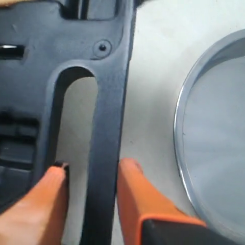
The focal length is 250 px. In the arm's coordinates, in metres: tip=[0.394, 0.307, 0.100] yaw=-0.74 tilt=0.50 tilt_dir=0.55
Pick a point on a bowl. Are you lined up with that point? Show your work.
Bowl: at (218, 143)
Where the gripper would land: (94, 178)
Offset right in the picture: about 0.153 m
Offset up in the picture: about 0.019 m
Picture right, in the arm's axes = (cos(yaw), sin(yaw)) = (cos(-0.74), sin(-0.74)) = (0.738, -0.674)
Picture up, in the arm's axes = (-sin(yaw), cos(yaw)) = (0.674, 0.738)
Move = offset right * picture right + offset up * picture up = 0.153 * (0.738, -0.674) + 0.019 * (0.674, 0.738) = (0.126, -0.089) m
New position = tip + move = (0.394, 0.307) + (0.126, -0.089) = (0.520, 0.218) m
Length of the move = sqrt(0.126^2 + (-0.089)^2) = 0.154 m
Lined up (within 0.02 m)? 0.154 >= 0.02, so no
